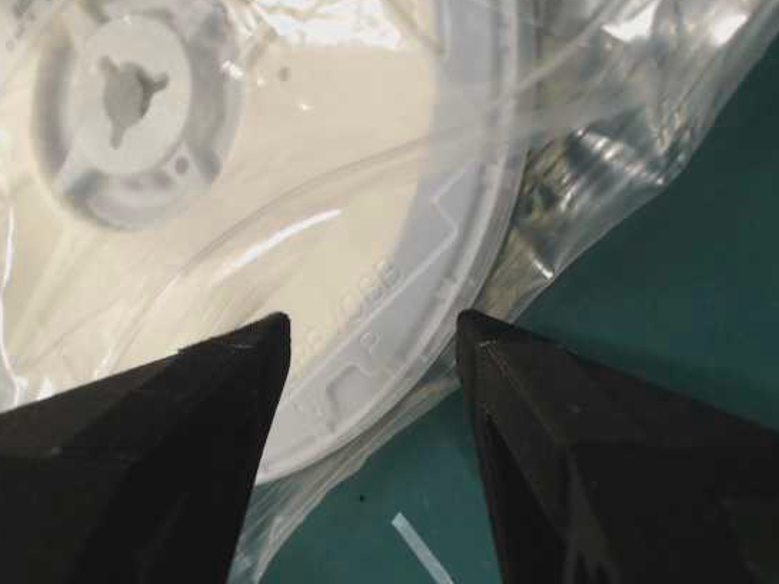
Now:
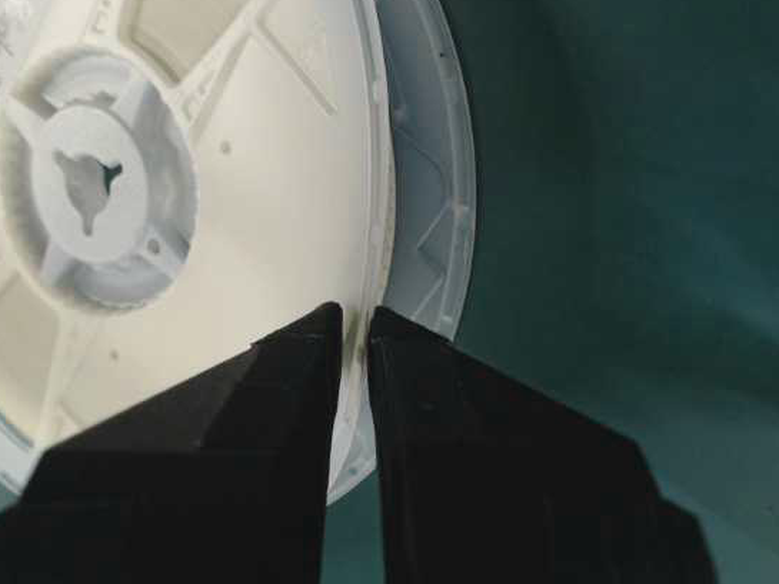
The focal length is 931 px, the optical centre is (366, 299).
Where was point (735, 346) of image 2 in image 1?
out of view
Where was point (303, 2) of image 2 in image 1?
out of view
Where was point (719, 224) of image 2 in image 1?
out of view
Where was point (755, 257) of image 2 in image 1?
out of view
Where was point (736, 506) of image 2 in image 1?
out of view
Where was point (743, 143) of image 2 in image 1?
out of view
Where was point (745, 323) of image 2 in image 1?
out of view
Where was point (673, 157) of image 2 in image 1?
out of view
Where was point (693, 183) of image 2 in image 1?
out of view
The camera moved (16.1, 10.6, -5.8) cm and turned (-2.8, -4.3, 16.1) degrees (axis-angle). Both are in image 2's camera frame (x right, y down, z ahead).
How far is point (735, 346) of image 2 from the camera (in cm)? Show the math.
Match in image 1: out of view, so can't triangulate
Depth ≈ 15.1 cm
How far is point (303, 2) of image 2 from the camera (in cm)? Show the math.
Match in image 1: out of view, so can't triangulate
Depth ≈ 17.8 cm
